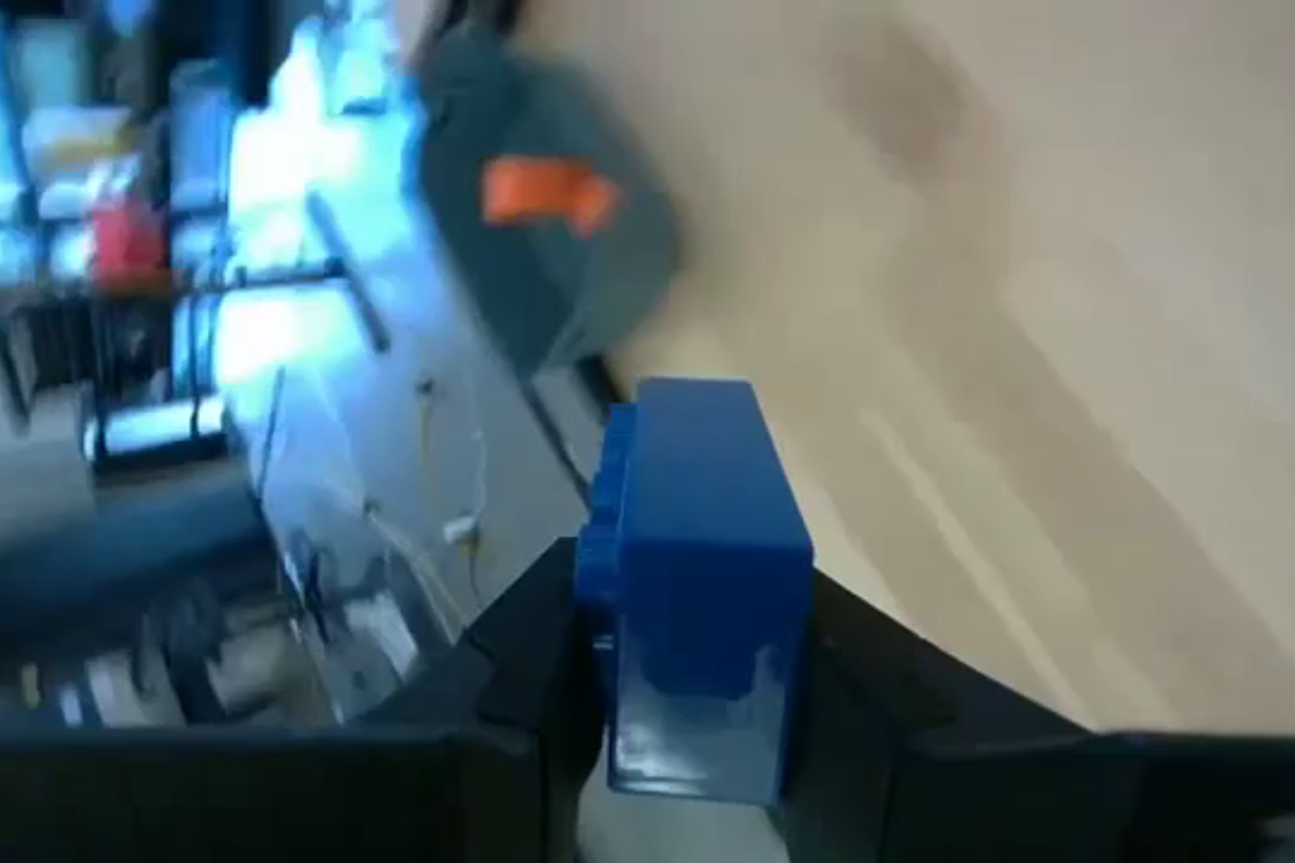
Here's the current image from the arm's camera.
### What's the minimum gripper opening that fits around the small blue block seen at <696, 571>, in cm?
2.3 centimetres.

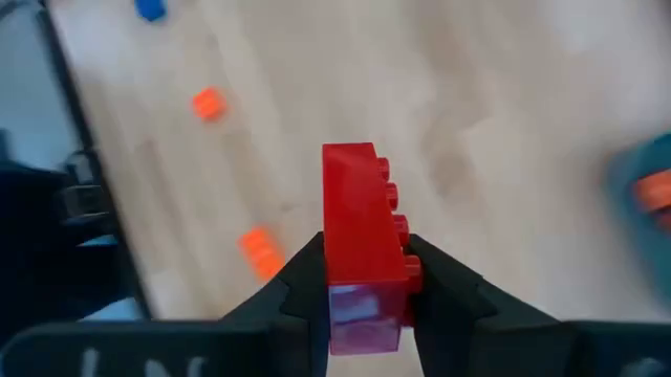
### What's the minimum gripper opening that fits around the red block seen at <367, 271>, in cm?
1.9 centimetres.

